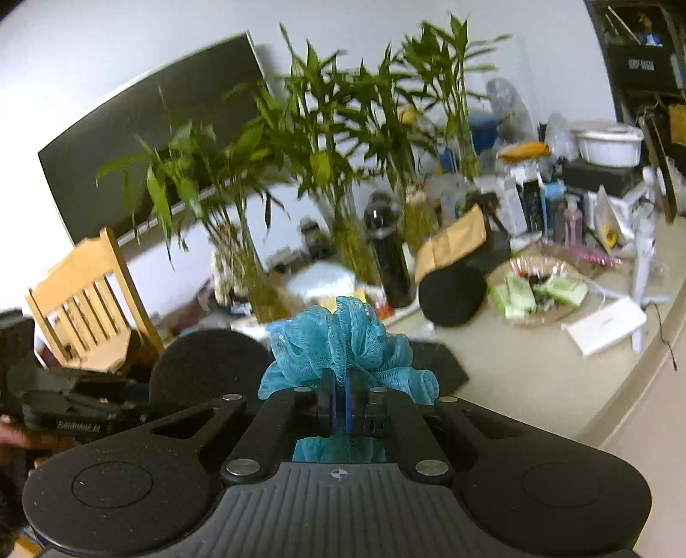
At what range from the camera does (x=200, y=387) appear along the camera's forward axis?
25.6 centimetres

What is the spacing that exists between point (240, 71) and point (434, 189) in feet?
2.70

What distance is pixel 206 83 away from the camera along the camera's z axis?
877 millimetres

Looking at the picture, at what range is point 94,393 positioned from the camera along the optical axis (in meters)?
0.23

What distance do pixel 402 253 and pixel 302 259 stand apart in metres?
0.55

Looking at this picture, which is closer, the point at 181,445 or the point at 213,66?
the point at 181,445

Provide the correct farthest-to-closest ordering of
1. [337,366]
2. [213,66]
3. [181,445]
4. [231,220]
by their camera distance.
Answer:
1. [213,66]
2. [231,220]
3. [337,366]
4. [181,445]

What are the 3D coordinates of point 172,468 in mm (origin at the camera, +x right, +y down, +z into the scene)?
(-35, 35, 54)

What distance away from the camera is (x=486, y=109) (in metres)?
1.21

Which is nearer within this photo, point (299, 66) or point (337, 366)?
point (337, 366)

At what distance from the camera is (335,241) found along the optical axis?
2.565 feet

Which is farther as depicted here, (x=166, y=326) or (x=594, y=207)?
(x=166, y=326)

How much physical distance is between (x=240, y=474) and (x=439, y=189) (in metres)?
1.07

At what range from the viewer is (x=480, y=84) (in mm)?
1224

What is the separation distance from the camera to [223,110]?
94.7 centimetres

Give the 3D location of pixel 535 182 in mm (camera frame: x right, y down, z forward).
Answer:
(518, -310, 699)

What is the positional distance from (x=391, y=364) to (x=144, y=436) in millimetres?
106

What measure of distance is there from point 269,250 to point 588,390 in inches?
45.89

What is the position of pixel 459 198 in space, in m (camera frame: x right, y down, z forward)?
(0.338, -0.284, 0.834)

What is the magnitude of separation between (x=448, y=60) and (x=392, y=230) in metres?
0.55

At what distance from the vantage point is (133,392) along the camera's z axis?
0.25 m

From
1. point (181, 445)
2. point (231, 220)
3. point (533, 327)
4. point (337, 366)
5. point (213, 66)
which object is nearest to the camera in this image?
point (181, 445)

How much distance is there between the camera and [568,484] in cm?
4.5
